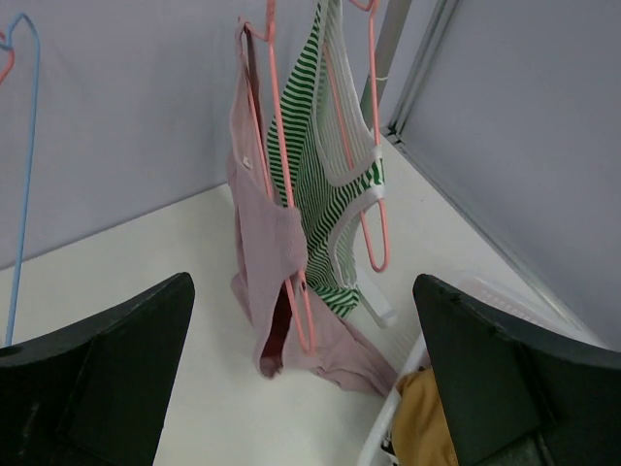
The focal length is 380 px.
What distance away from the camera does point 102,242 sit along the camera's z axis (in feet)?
2.059

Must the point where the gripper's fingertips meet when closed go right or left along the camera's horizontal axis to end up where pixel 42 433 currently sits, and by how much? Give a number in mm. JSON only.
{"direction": "left", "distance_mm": 46}

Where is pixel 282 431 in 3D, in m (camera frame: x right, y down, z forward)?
(-0.040, 0.266, 0.513)

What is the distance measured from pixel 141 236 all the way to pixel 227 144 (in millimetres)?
217

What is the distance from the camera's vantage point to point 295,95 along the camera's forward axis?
523mm

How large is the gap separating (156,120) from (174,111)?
0.028 meters

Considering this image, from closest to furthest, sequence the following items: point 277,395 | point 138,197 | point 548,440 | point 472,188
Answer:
point 548,440
point 277,395
point 138,197
point 472,188

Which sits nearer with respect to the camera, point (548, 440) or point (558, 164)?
point (548, 440)

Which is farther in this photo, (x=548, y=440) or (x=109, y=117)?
(x=109, y=117)

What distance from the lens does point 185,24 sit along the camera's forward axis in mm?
454

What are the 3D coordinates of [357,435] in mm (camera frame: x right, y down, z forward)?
(64, 277, 524)

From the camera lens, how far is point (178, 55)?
47.9 cm

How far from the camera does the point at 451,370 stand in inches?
4.50

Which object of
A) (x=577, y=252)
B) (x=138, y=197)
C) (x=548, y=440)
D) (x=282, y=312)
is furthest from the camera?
(x=577, y=252)

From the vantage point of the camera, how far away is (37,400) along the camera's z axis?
6.4 centimetres

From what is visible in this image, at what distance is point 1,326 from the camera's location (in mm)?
535

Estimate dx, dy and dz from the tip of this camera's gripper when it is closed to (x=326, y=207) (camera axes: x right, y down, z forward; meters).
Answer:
(0.018, -0.053, 0.283)

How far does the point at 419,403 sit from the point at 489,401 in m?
0.381

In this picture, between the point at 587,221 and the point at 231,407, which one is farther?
the point at 587,221

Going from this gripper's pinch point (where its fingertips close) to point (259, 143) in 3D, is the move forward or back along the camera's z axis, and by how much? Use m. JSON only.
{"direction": "forward", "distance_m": 0.223}

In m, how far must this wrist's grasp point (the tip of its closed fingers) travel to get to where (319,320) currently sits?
0.387

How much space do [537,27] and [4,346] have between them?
0.919 metres

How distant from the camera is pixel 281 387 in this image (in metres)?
0.544

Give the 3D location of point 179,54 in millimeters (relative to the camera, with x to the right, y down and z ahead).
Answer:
(-169, -232, 479)

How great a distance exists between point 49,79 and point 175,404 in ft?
1.404

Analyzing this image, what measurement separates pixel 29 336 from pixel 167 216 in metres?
0.270

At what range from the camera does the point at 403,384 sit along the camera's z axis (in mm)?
454
